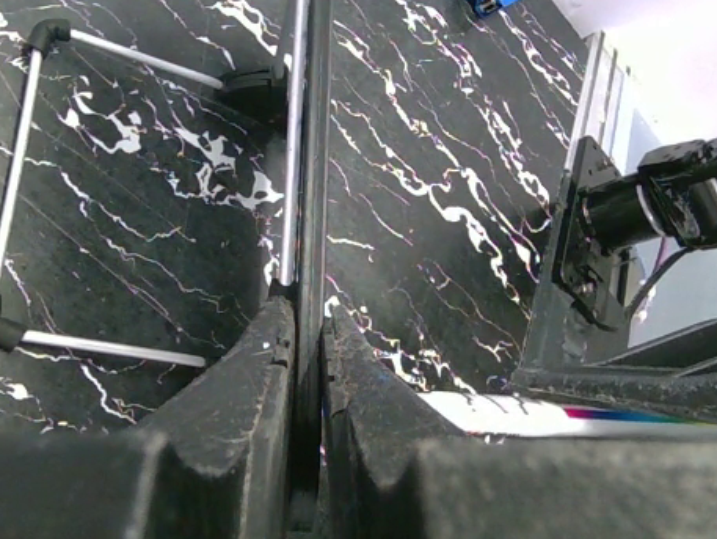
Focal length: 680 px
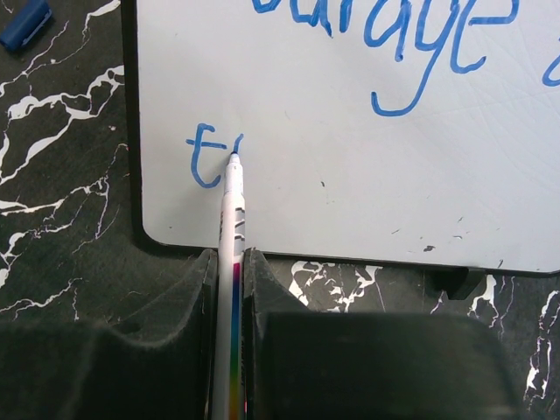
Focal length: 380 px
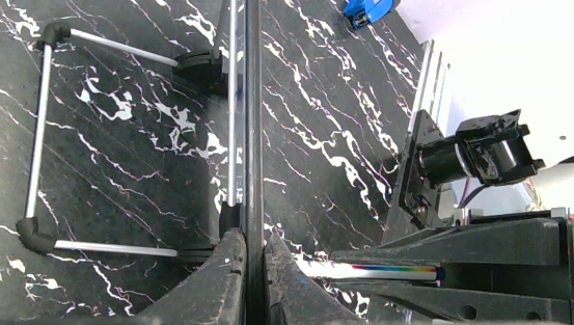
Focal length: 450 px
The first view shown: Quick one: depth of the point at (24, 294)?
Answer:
approx. 28.0 cm
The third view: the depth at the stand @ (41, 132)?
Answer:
approx. 27.7 cm
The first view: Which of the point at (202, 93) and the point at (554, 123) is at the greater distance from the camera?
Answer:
the point at (554, 123)
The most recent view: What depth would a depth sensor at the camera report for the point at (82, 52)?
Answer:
approx. 31.6 cm
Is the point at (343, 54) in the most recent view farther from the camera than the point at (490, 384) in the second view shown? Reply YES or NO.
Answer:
YES
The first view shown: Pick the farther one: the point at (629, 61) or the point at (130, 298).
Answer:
the point at (629, 61)
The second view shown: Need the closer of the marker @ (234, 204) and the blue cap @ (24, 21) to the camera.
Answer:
the marker
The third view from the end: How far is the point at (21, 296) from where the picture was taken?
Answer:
approx. 27.9 cm
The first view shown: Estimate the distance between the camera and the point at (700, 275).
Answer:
approx. 81.1 cm
